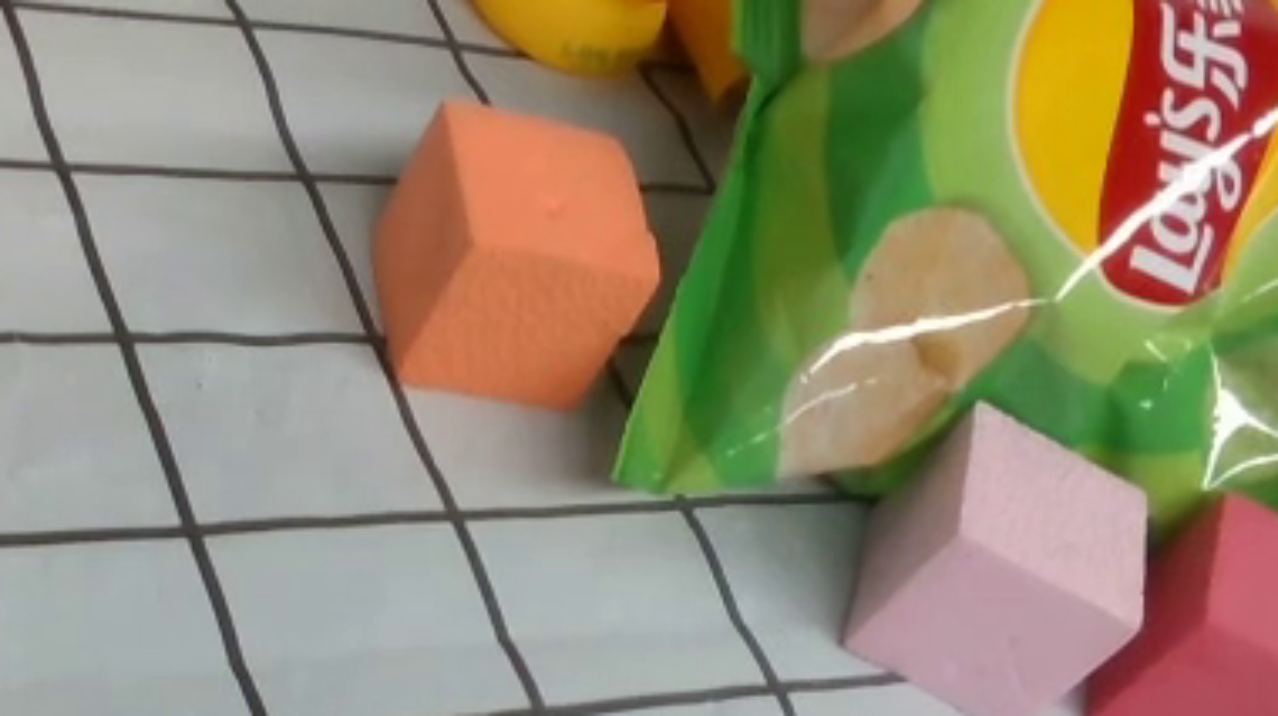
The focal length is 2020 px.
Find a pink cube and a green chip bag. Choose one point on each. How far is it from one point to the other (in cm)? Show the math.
Pink cube: pixel (993, 569), depth ~ 34.5 cm
Green chip bag: pixel (1087, 193), depth ~ 34.5 cm
Difference in the image plane ~ 6.6 cm
Depth difference = 34.5 - 34.5 = 0.0 cm
Total distance = sqrt(difference in the image plane**2 + depth difference**2) = sqrt(6.6**2 + 0.0**2) = 6.6 cm
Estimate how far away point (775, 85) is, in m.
0.364
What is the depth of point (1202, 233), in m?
0.356
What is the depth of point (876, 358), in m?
0.352
